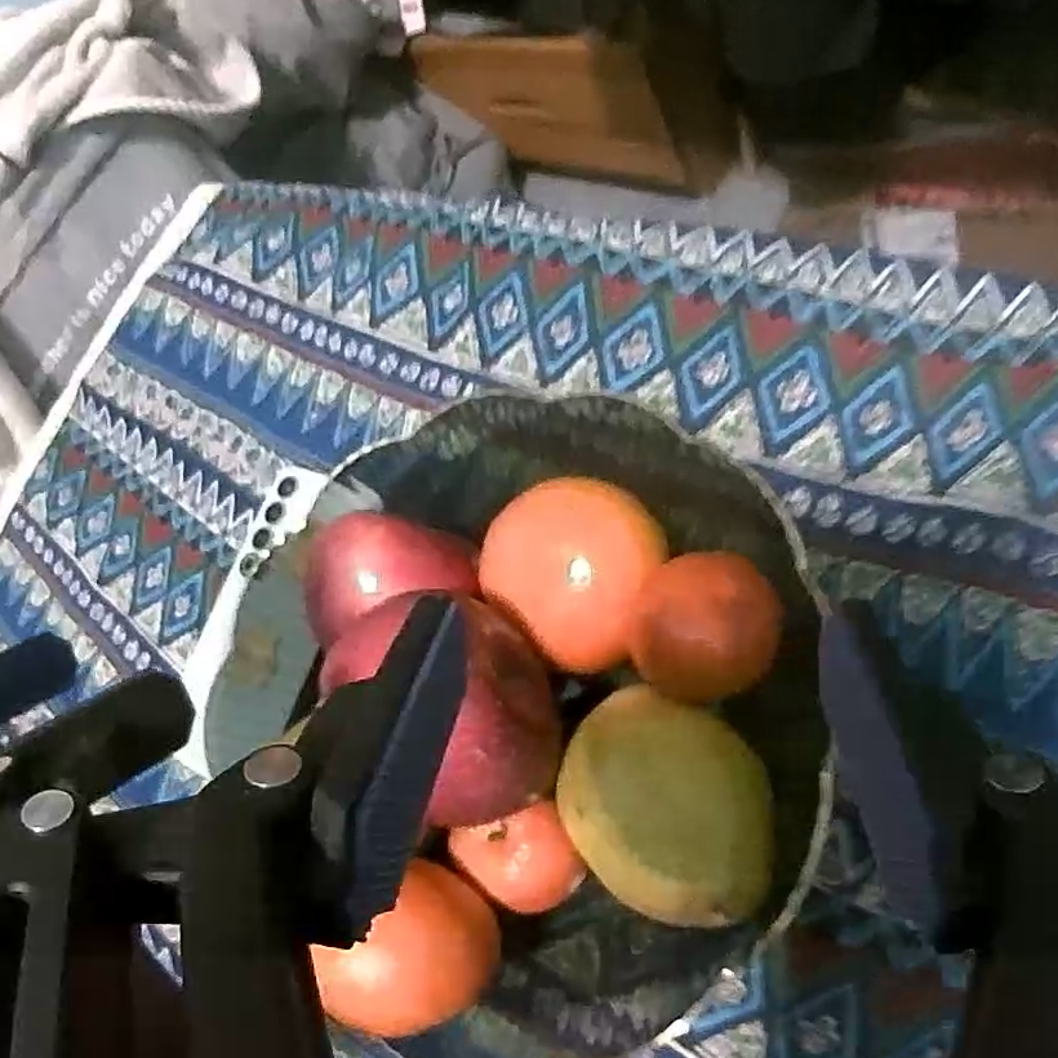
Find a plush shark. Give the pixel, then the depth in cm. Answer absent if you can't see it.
absent
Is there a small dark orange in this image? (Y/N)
Y
